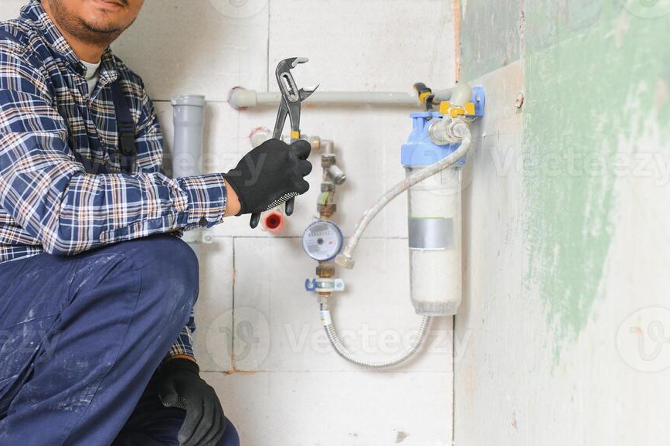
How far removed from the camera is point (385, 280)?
225 centimetres

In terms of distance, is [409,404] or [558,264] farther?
[409,404]

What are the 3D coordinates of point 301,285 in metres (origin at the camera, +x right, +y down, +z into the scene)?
(-0.08, 0.15, 2.23)

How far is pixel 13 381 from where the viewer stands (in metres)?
1.68

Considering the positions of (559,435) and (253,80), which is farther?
(253,80)

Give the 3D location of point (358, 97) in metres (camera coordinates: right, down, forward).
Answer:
(0.06, -0.30, 2.17)

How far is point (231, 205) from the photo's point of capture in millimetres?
1706

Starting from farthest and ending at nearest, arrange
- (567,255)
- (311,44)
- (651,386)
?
(311,44) > (567,255) > (651,386)

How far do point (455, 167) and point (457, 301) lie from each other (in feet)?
0.98

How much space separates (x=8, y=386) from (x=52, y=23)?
2.50ft

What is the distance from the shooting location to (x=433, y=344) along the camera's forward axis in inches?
88.7

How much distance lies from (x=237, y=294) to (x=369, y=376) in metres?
0.38

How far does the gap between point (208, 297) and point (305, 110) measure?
516mm

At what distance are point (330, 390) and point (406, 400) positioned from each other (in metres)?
0.19

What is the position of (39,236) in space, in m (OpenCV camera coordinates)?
(-0.54, 0.02, 1.64)

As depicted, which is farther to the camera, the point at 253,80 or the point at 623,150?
the point at 253,80

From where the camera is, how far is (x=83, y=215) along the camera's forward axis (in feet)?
5.27

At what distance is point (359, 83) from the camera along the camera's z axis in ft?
7.29

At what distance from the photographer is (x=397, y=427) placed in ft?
7.42

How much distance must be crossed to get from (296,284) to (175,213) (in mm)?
614

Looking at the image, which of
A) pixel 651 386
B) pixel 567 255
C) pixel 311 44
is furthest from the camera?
pixel 311 44

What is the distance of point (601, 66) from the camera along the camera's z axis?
132 centimetres

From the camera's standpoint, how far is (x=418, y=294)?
6.60 feet
